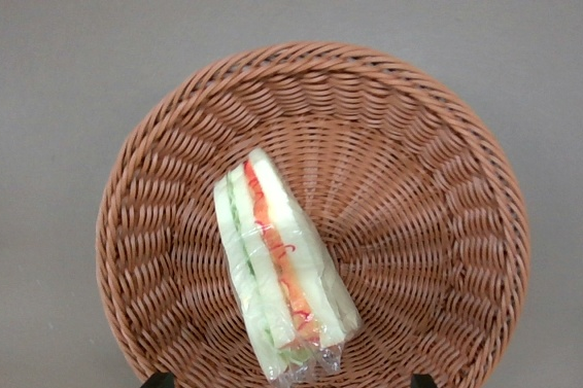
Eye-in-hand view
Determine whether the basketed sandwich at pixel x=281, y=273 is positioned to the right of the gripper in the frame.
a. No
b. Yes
a. No
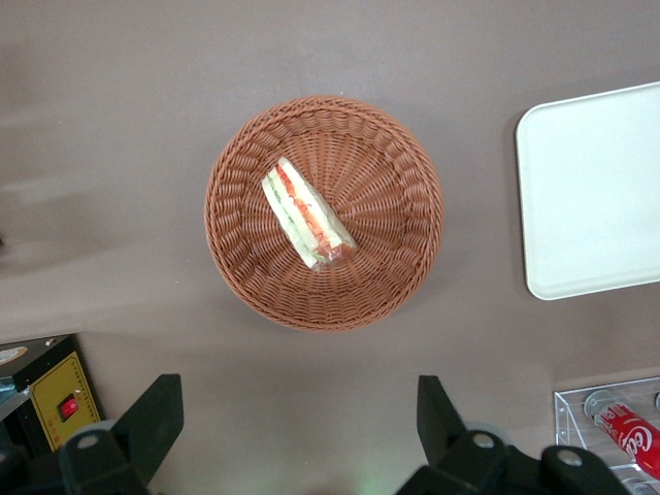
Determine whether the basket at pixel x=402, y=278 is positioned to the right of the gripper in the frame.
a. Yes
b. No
a. Yes
